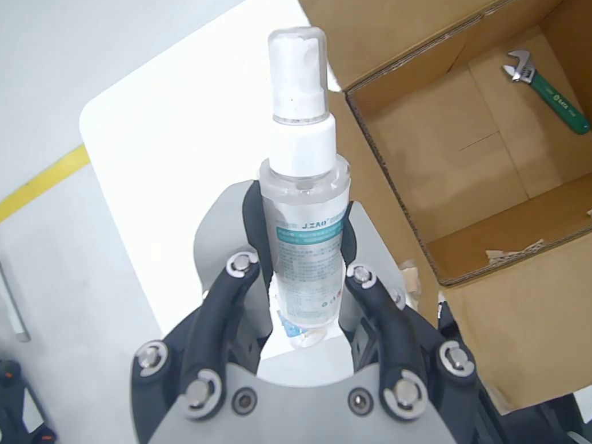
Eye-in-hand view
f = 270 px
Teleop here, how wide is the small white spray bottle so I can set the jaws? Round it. It's about 4 cm across.
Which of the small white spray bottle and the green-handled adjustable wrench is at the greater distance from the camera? The green-handled adjustable wrench, I'd say.
